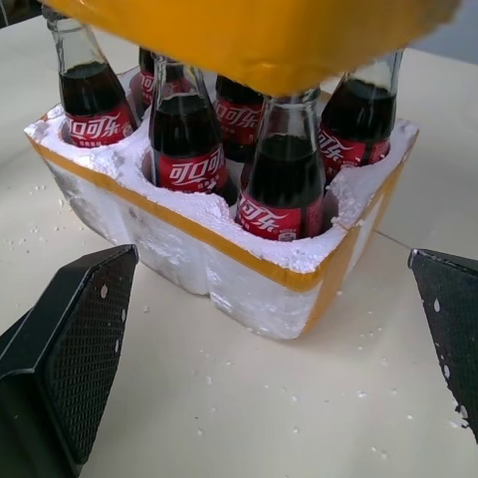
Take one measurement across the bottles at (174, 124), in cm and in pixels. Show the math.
Actual size ≈ 4.2 cm
Endpoints: (149, 125), (219, 123)
Size in pixels = √((219 - 149)² + (125 - 123)²) = 70 px
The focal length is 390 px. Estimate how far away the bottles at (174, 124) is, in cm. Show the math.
Distance = focal length × actual size / size in pixels = 390 × 4.2 / 70 = 23.4 cm
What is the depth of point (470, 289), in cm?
7.7
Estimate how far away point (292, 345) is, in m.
0.287
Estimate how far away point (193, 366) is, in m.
0.278
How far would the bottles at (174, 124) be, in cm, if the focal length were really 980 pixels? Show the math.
Distance = focal length × actual size / size in pixels = 980 × 4.2 / 70 = 58.8 cm
